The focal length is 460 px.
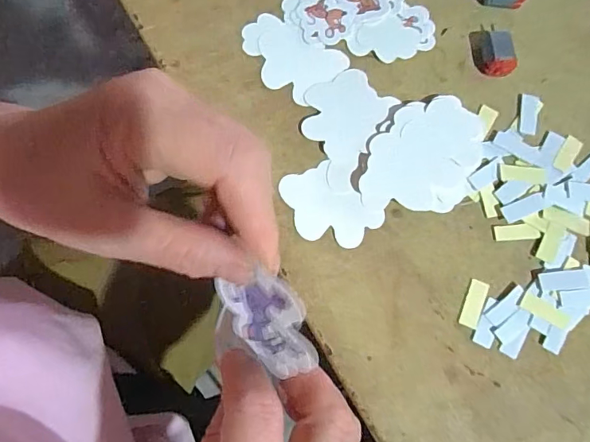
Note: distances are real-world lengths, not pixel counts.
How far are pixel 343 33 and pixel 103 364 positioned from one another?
0.281 meters

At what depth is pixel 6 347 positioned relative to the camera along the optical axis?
0.259 meters

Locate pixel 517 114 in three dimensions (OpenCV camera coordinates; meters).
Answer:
(0.146, -0.070, 0.303)

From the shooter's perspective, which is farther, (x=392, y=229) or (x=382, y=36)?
(x=382, y=36)

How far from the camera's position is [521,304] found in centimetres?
26.9

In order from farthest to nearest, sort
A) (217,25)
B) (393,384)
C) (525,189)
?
1. (217,25)
2. (525,189)
3. (393,384)

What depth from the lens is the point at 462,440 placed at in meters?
0.252

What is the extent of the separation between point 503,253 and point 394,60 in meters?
0.144

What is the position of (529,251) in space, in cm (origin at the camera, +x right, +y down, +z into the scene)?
(14.2, 1.9, 27.9)

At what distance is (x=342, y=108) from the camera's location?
0.299 metres

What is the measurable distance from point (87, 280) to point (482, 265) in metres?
0.305

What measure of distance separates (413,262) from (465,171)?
0.218ft

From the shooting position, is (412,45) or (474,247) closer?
(474,247)

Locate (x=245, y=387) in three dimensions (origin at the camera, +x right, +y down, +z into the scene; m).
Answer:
(-0.019, 0.064, 0.176)

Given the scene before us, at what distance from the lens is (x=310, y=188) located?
28.7cm

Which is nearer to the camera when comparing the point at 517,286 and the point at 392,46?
the point at 517,286

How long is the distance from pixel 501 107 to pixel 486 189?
0.060 meters

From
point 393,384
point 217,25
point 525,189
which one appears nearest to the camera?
point 393,384

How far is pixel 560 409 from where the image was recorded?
257 millimetres

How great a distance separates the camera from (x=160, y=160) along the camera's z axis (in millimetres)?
160

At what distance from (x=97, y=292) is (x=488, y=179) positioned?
31.4 centimetres

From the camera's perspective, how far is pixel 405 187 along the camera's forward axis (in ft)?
0.930

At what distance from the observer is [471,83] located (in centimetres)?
30.9
